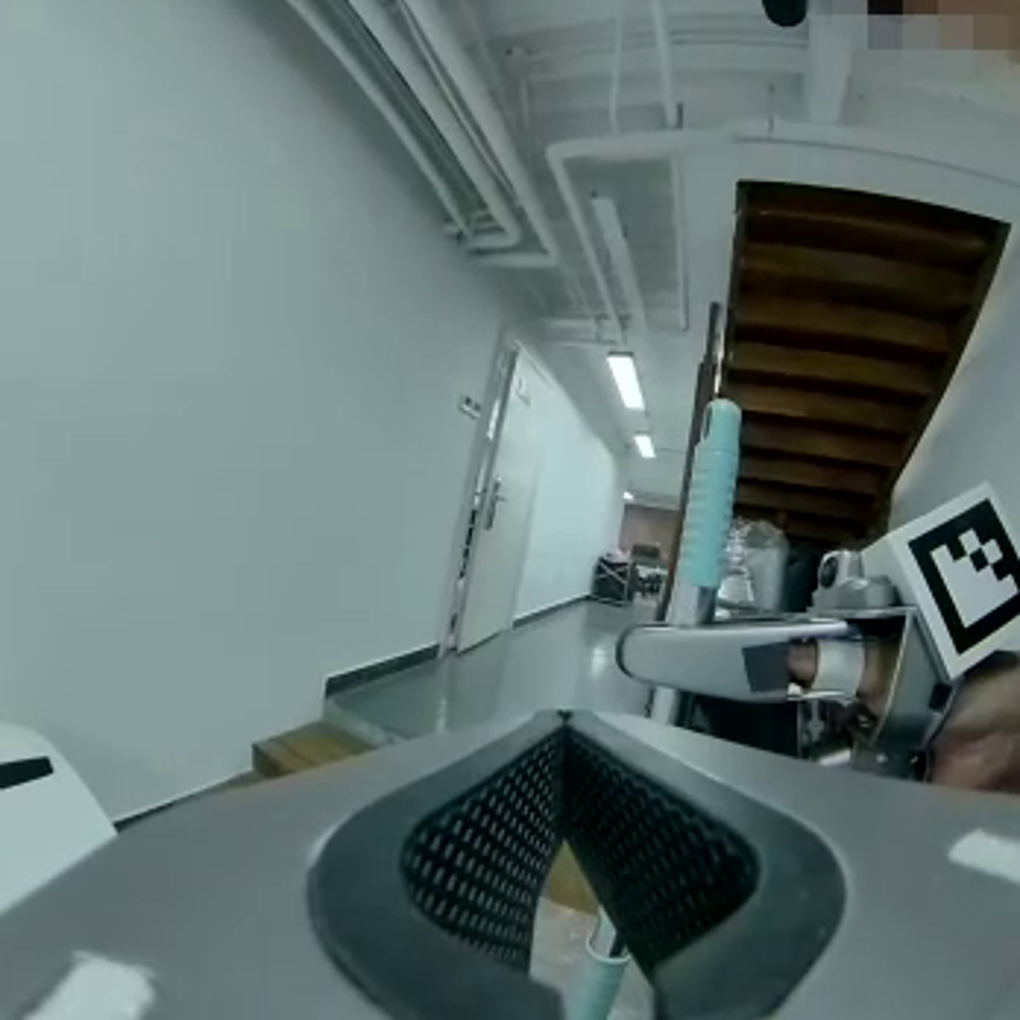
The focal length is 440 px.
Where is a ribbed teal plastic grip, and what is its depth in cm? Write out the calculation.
Location: (716, 461)
Endpoints: (695, 587), (727, 402)
Span in pixels = √((727 − 695)² + (587 − 402)²) = 188 px
Real span ≈ 9.6 cm
Distance from the camera = focal length × real span ÷ span in pixels = 440 × 9.6 ÷ 188 = 22.5 cm
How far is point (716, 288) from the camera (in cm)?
219.6
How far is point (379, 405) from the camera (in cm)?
171.5
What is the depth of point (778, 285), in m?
1.87
